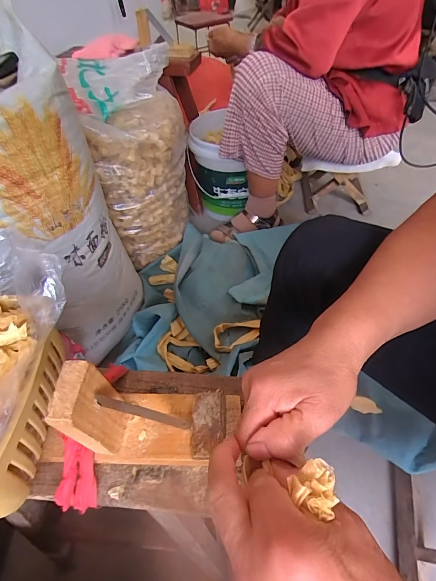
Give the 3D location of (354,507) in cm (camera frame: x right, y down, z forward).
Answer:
(23.4, 37.3, 57.0)

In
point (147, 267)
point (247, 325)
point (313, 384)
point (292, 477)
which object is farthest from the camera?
point (147, 267)

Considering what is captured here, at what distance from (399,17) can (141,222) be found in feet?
2.339

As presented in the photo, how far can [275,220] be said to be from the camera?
97.4 centimetres

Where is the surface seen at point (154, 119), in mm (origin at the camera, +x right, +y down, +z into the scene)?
(-143, -387, 751)

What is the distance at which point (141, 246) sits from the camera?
85.4cm

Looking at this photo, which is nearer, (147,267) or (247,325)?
(247,325)

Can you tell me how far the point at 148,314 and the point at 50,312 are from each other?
444 millimetres

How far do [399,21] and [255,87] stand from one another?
0.340m

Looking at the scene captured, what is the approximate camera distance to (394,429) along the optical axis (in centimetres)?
55.6

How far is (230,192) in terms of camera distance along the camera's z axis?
1005mm

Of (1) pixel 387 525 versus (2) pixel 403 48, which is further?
(2) pixel 403 48

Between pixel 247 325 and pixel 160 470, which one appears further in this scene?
pixel 247 325

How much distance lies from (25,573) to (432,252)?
0.738 m

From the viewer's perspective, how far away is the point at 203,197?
1.062 m

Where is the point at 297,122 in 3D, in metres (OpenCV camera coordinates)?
(0.186, -0.393, 0.775)

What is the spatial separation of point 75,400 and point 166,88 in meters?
0.898

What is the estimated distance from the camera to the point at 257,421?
22.6 cm

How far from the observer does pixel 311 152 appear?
875mm

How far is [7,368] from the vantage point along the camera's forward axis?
0.261 meters

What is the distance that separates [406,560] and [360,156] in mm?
853

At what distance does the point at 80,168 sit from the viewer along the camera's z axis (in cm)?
52.2

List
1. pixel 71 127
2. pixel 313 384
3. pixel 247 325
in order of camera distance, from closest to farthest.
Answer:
pixel 313 384 → pixel 71 127 → pixel 247 325
